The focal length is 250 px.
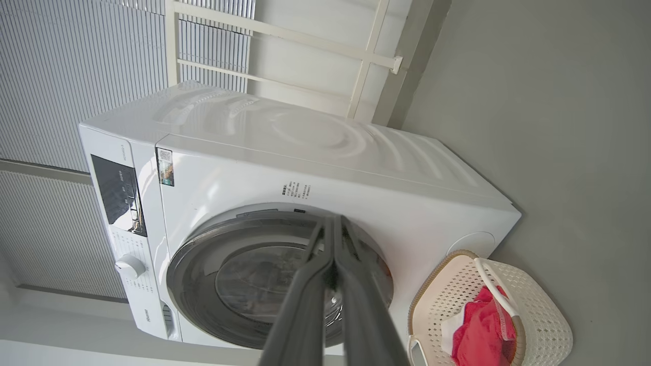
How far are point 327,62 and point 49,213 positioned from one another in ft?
6.853

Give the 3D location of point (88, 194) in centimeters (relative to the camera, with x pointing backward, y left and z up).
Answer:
(-157.1, 152.9, 6.1)

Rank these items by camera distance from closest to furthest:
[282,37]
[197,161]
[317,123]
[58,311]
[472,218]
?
[197,161], [472,218], [317,123], [282,37], [58,311]

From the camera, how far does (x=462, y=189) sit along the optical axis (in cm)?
51.2

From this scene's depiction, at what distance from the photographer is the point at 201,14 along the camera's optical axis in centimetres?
102.9

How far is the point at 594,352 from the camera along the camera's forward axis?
0.348 metres

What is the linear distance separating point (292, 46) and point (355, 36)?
0.307m

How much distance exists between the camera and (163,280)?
540mm

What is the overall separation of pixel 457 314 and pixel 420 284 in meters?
0.123

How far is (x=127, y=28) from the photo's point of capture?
1147mm

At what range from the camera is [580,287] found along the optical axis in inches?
15.18

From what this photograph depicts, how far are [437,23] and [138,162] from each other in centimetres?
112.6

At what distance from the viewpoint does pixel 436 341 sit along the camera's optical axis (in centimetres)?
59.0

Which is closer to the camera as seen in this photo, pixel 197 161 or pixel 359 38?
pixel 197 161

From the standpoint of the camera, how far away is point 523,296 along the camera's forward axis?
1.288ft

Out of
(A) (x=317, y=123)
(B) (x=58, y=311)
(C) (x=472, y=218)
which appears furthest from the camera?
(B) (x=58, y=311)

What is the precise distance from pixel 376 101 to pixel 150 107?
1125 mm

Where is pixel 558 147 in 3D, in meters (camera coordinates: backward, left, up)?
(-0.458, -0.448, 0.109)

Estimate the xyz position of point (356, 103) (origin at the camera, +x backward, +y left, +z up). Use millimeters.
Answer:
(-1234, -158, 499)

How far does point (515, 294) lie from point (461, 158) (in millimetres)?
462

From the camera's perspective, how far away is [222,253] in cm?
47.8

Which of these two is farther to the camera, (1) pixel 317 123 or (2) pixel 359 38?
(2) pixel 359 38

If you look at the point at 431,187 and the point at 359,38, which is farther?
the point at 359,38
